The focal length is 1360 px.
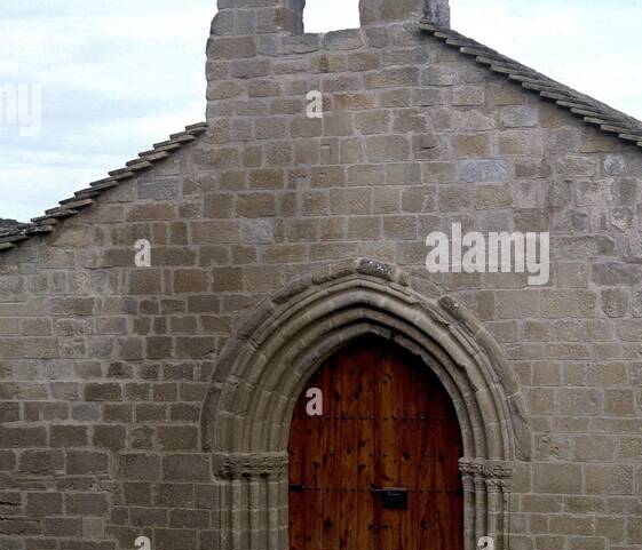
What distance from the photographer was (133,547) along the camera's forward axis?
12174mm

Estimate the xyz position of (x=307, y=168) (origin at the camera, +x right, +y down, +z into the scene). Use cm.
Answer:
(-11, -91, 1179)

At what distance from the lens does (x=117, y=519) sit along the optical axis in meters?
12.2

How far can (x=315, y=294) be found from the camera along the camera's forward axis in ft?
38.1

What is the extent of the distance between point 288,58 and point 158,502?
159 inches

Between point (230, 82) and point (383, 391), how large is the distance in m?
3.02

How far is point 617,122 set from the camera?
1063cm

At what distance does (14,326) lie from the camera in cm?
1274

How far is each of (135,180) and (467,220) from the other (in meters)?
3.13

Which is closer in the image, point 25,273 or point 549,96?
point 549,96

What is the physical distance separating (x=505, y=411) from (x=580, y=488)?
876 millimetres

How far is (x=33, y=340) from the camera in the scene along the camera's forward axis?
12662mm

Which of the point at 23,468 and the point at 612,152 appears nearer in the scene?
the point at 612,152

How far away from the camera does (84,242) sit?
41.1ft

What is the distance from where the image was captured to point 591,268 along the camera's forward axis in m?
10.7

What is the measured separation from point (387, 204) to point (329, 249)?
652mm

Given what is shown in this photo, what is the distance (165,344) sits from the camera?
39.9 ft

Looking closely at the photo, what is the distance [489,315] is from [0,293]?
4.60 m

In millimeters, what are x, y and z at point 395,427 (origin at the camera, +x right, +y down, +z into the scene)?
(644, 1321, 11802)

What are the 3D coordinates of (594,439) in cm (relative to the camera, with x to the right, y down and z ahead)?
(216, 130, 1058)
